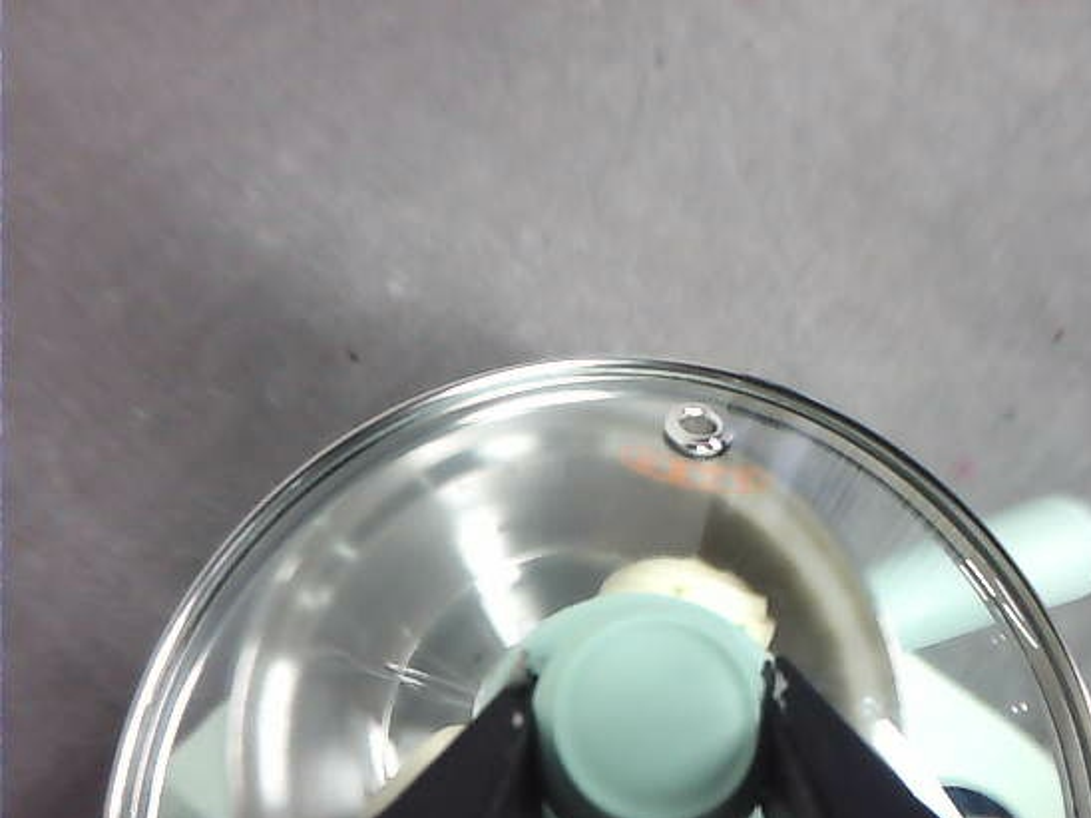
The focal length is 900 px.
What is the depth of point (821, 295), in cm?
42.5
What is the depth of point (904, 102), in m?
0.472
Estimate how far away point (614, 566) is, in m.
0.188
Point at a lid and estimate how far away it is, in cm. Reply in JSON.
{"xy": [701, 502], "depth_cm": 18.3}
